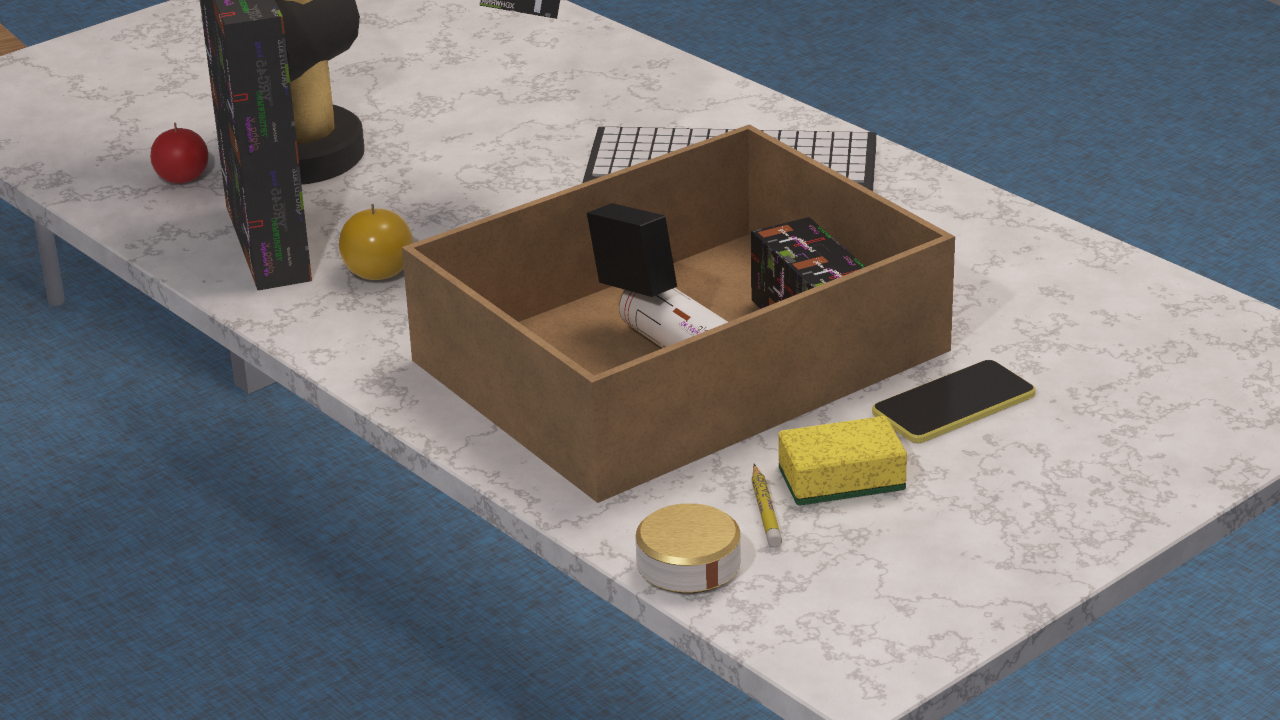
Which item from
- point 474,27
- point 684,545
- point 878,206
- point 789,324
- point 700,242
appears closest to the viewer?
point 684,545

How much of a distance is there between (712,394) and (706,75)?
786mm

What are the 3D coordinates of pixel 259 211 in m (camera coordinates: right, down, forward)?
(-0.366, -0.143, 2.428)

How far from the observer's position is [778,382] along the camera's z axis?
221.0 cm

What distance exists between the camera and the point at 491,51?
2.943 metres

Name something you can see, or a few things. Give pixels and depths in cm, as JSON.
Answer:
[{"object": "sponge", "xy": [842, 460], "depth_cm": 211.3}]

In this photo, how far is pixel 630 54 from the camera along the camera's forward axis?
292.4 cm

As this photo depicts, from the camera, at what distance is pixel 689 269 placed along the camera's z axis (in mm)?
2475

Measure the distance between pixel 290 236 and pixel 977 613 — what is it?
0.826 metres

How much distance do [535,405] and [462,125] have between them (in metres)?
0.681

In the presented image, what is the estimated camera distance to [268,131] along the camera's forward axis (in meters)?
2.390

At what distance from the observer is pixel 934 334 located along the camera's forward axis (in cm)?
231.0

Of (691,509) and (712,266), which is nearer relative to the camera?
(691,509)

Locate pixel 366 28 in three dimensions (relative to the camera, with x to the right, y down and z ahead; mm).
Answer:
(-326, -396, 3011)

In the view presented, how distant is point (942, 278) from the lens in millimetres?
2284

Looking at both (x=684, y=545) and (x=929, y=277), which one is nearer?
(x=684, y=545)

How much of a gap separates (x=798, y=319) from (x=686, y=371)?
0.122 meters

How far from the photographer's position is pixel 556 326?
2387 millimetres
